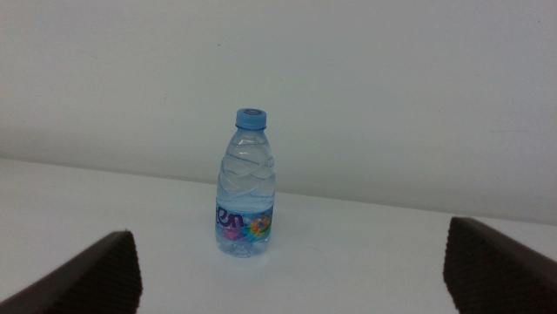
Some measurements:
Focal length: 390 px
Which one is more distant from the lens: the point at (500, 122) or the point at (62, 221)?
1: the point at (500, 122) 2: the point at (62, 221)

1

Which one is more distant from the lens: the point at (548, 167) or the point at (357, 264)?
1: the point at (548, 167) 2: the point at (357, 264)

1

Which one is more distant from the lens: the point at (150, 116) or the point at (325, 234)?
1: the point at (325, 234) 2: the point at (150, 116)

2

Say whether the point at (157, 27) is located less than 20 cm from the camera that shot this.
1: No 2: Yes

1

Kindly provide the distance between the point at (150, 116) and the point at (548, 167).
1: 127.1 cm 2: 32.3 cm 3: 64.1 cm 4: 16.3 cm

3

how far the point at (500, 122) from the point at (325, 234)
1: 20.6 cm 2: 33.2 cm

2

